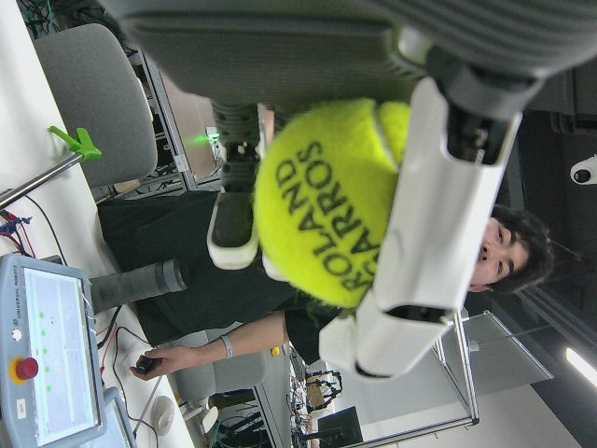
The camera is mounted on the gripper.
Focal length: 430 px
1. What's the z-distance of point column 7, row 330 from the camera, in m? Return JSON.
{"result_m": 0.590}
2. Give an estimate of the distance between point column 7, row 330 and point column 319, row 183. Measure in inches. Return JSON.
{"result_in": 25.9}
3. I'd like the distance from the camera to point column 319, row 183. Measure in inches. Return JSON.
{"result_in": 3.8}
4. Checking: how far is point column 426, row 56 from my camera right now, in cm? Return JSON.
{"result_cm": 6.9}
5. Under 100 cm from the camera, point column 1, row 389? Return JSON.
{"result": true}
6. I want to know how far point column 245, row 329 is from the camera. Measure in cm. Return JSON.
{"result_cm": 116.4}
